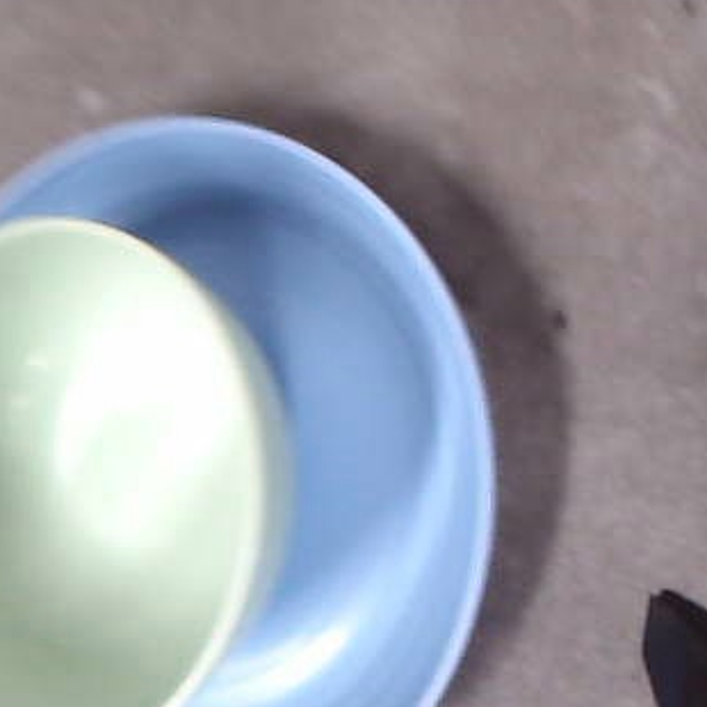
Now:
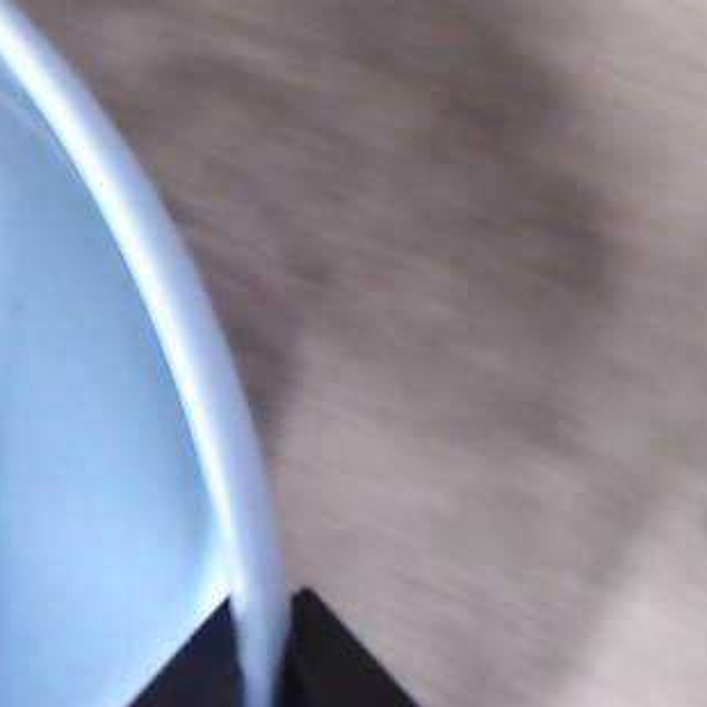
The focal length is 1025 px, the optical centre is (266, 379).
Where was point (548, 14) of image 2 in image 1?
[430, 88]
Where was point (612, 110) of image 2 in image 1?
[466, 125]
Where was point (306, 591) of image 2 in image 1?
on the gripper
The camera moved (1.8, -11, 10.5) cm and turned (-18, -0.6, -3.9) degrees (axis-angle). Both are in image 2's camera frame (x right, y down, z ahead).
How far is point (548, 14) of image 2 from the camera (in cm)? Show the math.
Same point in image 1: (430, 88)
Lens distortion: small
Without the rotation = (430, 88) rotated by (18, 0.6, 3.9) degrees = (502, -294)
Shift in y = -294 − 14 = -308 px
Pixels from centre = -294 − 379 = -673 px
Depth = (focal length × move down − pixels from centre × move ahead) / shift = (1025 × (-11) − (-673) × 10.5) / (-308) = (-11275 − (-7066.5)) / (-308) = -4208.5 / (-308) = 13.7 cm
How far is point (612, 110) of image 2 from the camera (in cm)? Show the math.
Same point in image 1: (466, 125)
Lens distortion: small
Without the rotation = (466, 125) rotated by (18, 0.6, 3.9) degrees = (538, -242)
Shift in y = -242 − 110 = -352 px
Pixels from centre = -242 − 379 = -621 px
Depth = (focal length × move down − pixels from centre × move ahead) / shift = (1025 × (-11) − (-621) × 10.5) / (-352) = (-11275 − (-6520.5)) / (-352) = -4754.5 / (-352) = 13.5 cm
